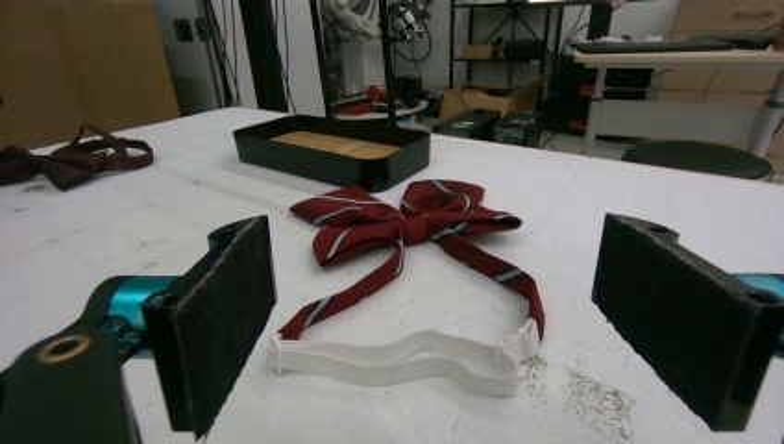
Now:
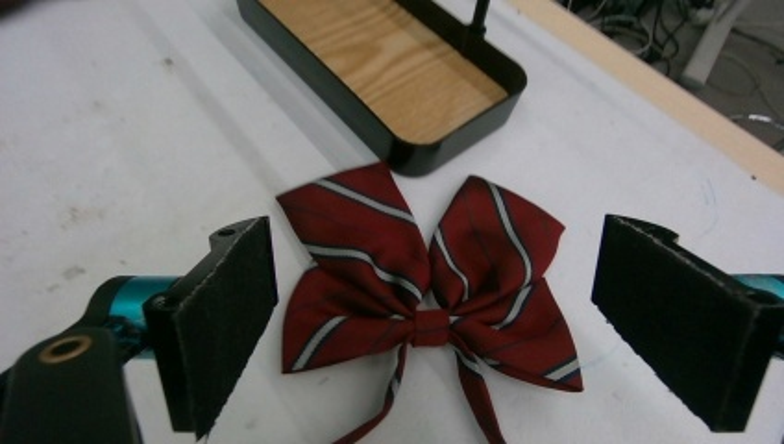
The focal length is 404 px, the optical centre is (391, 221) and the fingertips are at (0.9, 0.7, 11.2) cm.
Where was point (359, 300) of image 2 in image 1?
[361, 226]
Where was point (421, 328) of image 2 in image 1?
[407, 223]
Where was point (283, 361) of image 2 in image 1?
[318, 258]
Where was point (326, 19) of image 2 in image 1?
[311, 140]
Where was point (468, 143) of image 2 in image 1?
[407, 169]
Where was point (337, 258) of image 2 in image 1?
[339, 214]
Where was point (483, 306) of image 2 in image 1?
[443, 210]
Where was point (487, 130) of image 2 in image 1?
[416, 163]
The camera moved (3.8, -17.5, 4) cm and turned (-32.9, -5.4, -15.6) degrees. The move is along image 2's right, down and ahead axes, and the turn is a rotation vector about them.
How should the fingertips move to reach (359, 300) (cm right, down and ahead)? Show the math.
Match in image 1: (361, 226)
Lens distortion: small
Corrected for the turn = (361, 226) rotated by (32.9, 5.4, 15.6) degrees = (434, -35)
Parallax in y = -35 − 300 = -335 px
Pixels from centre = -35 − 221 = -256 px
Depth = (focal length × move down − pixels from centre × move ahead) ÷ parallax = (404 × (-17.5) − (-256) × 4) ÷ (-335) = (-7070 − (-1024)) ÷ (-335) = -6046 ÷ (-335) = 18.0 cm
Right of the camera = (x − centre x) × depth ÷ focal length = (359 − 391) × 18.0 ÷ 404 = -1.4 cm
Down from the camera = (y − centre y) × depth ÷ focal length = (300 − 221) × 18.0 ÷ 404 = 3.5 cm
Offset = (right, down, depth) − fingertips = (-1.4, 3.5, 18.0) − (0.9, 0.7, 11.2) = (-2.3, 2.8, 6.8) cm
Between the fingers? no
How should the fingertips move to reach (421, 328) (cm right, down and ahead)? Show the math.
Match in image 1: (407, 223)
Lens distortion: small
Corrected for the turn = (407, 223) rotated by (32.9, 5.4, 15.6) degrees = (487, -24)
Parallax in y = -24 − 328 = -352 px
Pixels from centre = -24 − 221 = -245 px
Depth = (focal length × move down − pixels from centre × move ahead) ÷ parallax = (404 × (-17.5) − (-245) × 4) ÷ (-352) = (-7070 − (-980)) ÷ (-352) = -6090 ÷ (-352) = 17.3 cm
Right of the camera = (x − centre x) × depth ÷ focal length = (421 − 391) × 17.3 ÷ 404 = 1.3 cm
Down from the camera = (y − centre y) × depth ÷ focal length = (328 − 221) × 17.3 ÷ 404 = 4.6 cm
Offset = (right, down, depth) − fingertips = (1.3, 4.6, 17.3) − (0.9, 0.7, 11.2) = (0.4, 3.9, 6.1) cm
Between the fingers? no
